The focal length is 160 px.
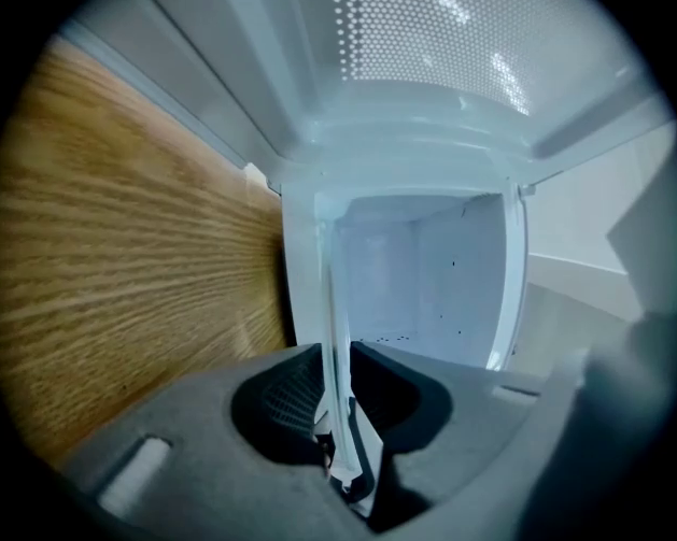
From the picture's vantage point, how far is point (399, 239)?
0.355 metres

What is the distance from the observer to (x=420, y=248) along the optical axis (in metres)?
0.340

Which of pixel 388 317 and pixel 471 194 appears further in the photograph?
pixel 388 317

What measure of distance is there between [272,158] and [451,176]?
12.8cm

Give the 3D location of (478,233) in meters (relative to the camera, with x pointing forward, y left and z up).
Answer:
(0.157, -0.169, 0.043)

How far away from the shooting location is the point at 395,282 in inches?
14.72

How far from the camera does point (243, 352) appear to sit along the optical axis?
0.094 metres

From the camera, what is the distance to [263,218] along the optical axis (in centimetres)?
13.1

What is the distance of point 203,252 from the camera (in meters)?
0.070

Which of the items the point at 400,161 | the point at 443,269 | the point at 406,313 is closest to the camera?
the point at 400,161

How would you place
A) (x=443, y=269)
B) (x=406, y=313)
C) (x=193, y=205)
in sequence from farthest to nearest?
(x=406, y=313) > (x=443, y=269) > (x=193, y=205)

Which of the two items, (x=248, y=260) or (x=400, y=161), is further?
(x=248, y=260)

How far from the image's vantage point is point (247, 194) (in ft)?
0.348

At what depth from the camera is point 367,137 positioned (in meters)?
0.069

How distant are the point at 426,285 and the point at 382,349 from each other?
11.60 inches

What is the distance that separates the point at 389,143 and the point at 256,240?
11.5 cm

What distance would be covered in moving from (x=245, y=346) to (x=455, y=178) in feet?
0.659

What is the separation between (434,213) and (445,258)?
0.082 m

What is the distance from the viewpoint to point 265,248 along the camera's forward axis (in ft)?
0.441

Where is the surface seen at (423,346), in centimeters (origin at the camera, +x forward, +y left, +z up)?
(33.6, -19.9, -18.1)

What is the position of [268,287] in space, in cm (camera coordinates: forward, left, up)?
(13.7, 6.2, -1.5)

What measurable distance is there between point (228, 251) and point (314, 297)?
0.243ft

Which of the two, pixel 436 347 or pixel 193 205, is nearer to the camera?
pixel 193 205
